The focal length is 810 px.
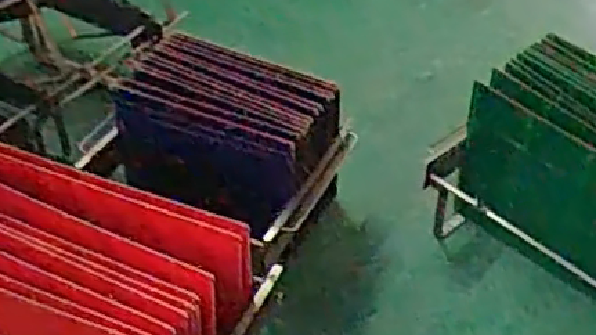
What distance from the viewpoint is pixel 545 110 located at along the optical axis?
1.87 m

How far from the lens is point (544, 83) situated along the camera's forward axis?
187.3cm

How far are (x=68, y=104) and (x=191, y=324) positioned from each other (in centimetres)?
93.6

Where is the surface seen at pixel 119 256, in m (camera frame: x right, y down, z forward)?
(-0.302, 0.153, 1.423)

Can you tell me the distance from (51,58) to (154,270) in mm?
1136

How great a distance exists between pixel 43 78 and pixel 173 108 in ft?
1.30

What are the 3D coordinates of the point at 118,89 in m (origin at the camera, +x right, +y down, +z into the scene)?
(-0.429, -0.186, 2.046)

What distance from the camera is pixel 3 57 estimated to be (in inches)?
89.30

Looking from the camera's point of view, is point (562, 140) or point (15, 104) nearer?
point (562, 140)

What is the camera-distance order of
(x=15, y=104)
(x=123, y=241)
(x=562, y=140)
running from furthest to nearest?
(x=15, y=104) > (x=562, y=140) > (x=123, y=241)

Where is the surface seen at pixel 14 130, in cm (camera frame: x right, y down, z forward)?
(-71.5, -9.0, 217.5)

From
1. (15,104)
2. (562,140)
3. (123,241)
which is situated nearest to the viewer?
(123,241)

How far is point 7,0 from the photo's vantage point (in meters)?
2.14

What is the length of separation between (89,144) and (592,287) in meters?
1.24

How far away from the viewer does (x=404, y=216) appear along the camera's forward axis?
2.19m

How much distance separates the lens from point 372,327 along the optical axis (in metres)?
1.89

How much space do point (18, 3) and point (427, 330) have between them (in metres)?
1.30

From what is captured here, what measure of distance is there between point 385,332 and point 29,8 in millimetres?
1218

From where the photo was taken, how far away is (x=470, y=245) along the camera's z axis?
6.579 feet

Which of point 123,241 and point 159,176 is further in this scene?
point 159,176

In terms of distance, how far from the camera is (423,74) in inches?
111.43

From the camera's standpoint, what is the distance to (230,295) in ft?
4.54

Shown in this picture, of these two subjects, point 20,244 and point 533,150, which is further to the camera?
point 533,150
